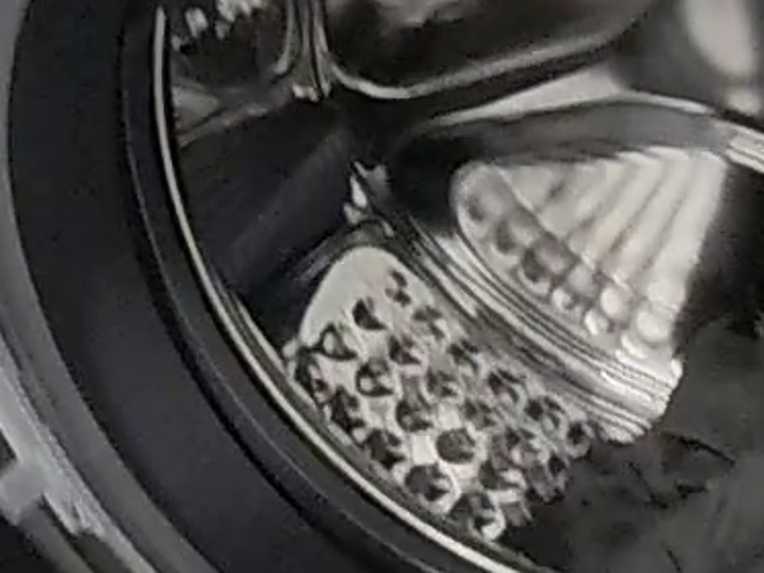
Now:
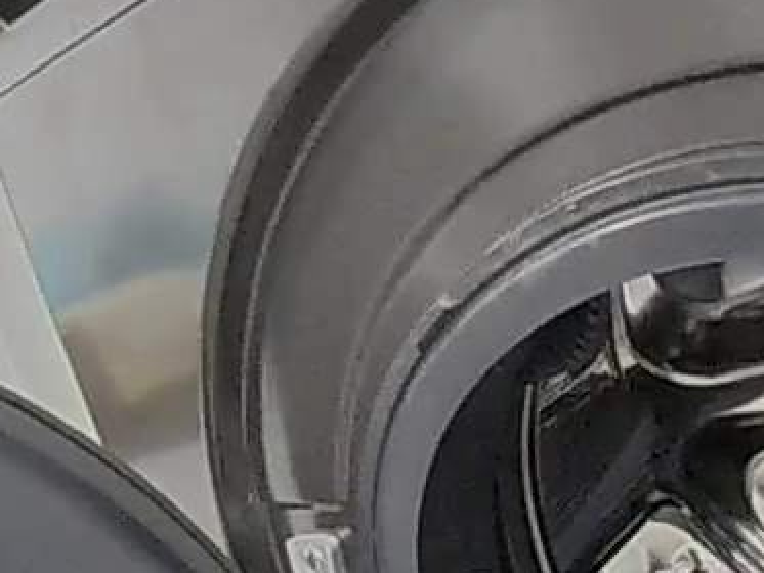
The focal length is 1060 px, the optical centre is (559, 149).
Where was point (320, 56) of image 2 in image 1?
out of view
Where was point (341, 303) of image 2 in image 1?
out of view
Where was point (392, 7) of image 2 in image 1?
out of view
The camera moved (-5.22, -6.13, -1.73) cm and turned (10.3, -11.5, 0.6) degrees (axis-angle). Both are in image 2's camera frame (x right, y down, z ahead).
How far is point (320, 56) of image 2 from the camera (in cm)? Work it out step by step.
Match in image 1: out of view, so can't triangulate
Depth by eye ≈ 27.8 cm
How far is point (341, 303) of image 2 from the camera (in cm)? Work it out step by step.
Match in image 1: out of view, so can't triangulate
Depth by eye ≈ 31.2 cm
